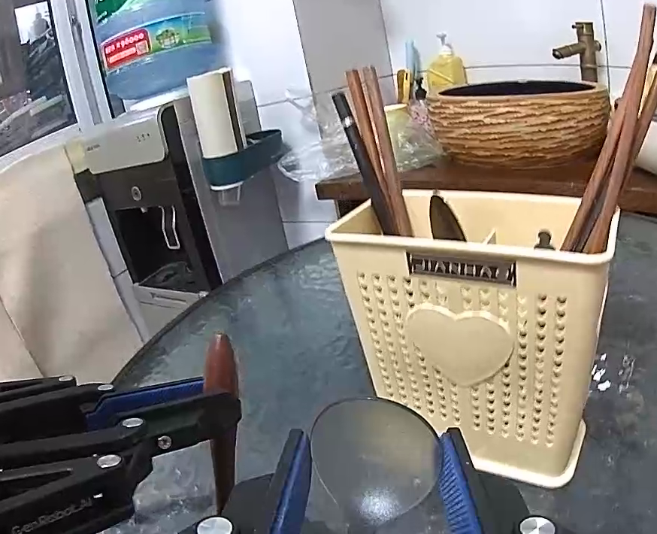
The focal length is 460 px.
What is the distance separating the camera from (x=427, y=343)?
0.766ft

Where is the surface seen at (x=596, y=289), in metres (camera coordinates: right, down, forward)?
(0.110, 0.007, 0.168)

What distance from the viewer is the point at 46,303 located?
3.118 ft

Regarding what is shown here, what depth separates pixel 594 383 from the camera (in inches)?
11.86

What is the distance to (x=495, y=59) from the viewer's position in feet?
3.524

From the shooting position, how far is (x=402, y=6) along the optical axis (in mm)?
1134

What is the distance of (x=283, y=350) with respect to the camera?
0.439m

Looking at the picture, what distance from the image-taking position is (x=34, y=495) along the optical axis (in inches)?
3.47

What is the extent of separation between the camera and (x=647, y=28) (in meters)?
0.167

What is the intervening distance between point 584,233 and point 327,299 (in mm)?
331

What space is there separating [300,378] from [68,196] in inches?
35.39

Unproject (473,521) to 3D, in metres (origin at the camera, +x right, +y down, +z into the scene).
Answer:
(0.028, 0.050, 0.078)

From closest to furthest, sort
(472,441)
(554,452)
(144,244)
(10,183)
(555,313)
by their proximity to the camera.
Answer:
(555,313)
(554,452)
(472,441)
(10,183)
(144,244)

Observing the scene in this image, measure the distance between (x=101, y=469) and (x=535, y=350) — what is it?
18.5cm

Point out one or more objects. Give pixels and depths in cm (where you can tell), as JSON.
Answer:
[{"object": "holder", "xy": [471, 348], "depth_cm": 21.8}, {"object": "clear plastic spoon", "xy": [373, 461]}]

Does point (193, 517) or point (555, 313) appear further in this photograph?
point (193, 517)

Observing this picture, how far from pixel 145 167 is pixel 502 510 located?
3.133 feet

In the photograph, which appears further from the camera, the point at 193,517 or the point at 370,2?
the point at 370,2
